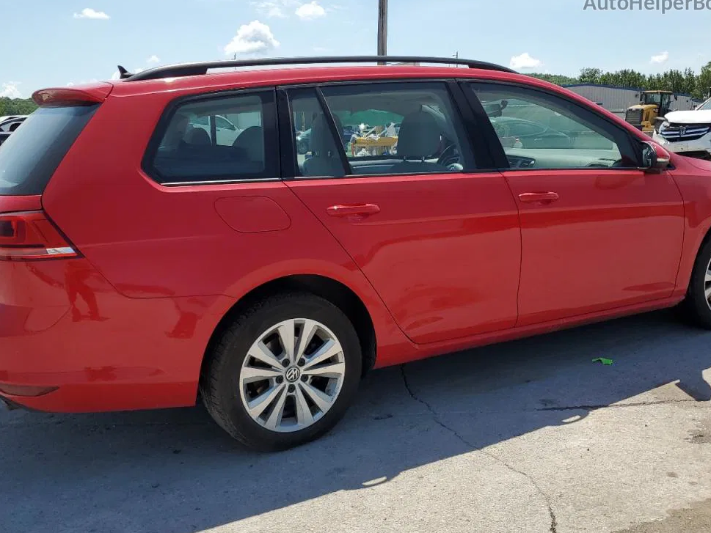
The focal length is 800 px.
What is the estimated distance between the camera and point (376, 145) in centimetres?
406

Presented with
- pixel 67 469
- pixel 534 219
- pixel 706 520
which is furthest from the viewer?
pixel 534 219

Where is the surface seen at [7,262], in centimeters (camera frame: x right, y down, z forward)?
(-139, -2, 320)

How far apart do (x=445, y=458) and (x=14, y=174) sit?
88.6 inches

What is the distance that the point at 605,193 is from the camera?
457cm

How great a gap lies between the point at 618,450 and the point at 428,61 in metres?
2.21

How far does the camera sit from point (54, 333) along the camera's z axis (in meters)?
3.22

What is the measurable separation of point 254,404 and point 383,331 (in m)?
0.74

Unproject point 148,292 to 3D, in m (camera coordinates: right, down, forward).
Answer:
(-0.85, 0.11, 3.29)

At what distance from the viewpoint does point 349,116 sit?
395 centimetres

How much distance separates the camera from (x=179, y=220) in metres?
3.33

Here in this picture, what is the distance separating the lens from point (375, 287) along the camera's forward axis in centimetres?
381

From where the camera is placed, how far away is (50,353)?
323 centimetres

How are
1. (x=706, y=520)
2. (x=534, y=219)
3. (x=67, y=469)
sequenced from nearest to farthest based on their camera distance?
(x=706, y=520)
(x=67, y=469)
(x=534, y=219)

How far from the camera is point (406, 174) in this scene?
398 cm

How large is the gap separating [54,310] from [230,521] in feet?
3.59

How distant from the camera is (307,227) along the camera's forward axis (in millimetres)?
3605

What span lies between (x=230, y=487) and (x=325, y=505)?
0.45 meters

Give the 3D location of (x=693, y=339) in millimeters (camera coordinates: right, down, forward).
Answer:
(2202, 474, 5228)

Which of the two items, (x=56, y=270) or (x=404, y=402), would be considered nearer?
(x=56, y=270)

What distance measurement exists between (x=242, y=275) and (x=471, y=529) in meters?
1.39

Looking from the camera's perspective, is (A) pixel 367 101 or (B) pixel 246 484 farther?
(A) pixel 367 101

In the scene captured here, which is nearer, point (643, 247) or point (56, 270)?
point (56, 270)
